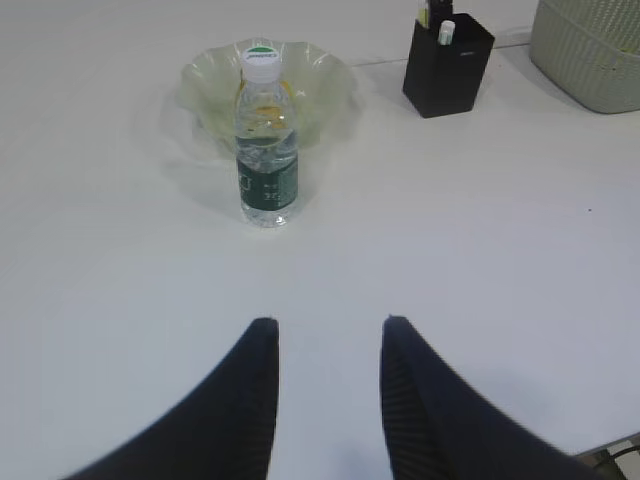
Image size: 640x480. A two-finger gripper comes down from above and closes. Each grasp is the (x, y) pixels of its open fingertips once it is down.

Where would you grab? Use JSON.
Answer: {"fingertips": [[221, 88], [305, 94]]}

